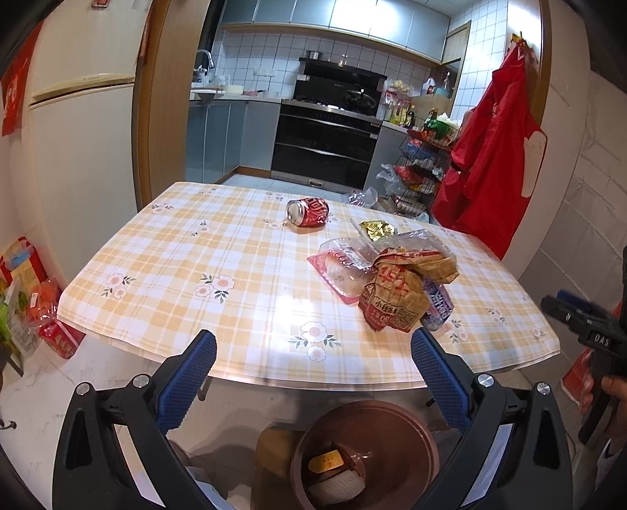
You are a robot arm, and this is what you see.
1. With only the camera's flash as light, would the blue snack wrapper at (439, 304) receive less flash light than the red can at (308, 212)?
no
2. Numbering the items starting from the image's right edge, which gets number 1, the red can at (308, 212) or the blue snack wrapper at (439, 304)?
the blue snack wrapper
3. If the hand sits mid-frame, which side of it, left or right, has less room to spare because of the red garment at (494, 149)?
right
4. In image pixel coordinates, with x growing rightward, does the blue snack wrapper at (439, 304) have a smaller x value than the red can at (308, 212)?
no
